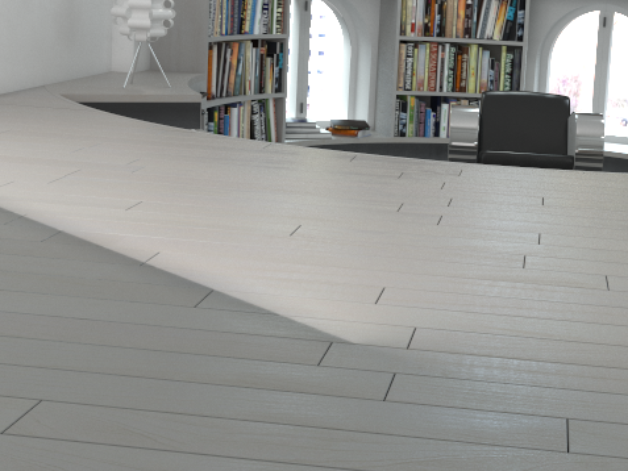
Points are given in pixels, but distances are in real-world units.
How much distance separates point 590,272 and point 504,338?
582 millimetres

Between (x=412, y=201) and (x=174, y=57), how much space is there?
3830mm

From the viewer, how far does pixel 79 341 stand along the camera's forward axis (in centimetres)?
210

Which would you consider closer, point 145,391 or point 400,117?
point 145,391

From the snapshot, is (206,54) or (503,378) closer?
(503,378)

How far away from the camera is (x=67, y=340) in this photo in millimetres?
2098

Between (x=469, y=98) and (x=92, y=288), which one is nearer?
(x=92, y=288)

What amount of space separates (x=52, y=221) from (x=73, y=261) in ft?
1.30

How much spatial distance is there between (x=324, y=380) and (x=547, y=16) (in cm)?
701

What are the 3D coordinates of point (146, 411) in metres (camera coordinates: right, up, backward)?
(-0.25, -0.26, -1.80)

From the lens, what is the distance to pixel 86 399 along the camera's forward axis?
1.83 m

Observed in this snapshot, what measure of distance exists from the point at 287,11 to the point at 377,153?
1280 mm

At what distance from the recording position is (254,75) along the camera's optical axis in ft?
24.9

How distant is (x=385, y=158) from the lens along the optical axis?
4.16 m

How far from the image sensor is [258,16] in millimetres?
7459

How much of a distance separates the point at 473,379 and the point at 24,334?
0.79 metres

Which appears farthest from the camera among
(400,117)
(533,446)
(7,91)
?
(400,117)

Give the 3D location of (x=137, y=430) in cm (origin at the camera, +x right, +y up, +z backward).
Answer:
(-25, -27, -172)

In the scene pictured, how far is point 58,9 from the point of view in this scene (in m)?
5.98

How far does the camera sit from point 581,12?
27.8ft

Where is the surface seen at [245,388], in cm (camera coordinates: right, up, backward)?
(-11, -24, -189)

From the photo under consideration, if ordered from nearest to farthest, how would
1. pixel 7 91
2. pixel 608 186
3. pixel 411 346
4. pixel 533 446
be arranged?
1. pixel 533 446
2. pixel 411 346
3. pixel 608 186
4. pixel 7 91

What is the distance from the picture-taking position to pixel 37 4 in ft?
18.8
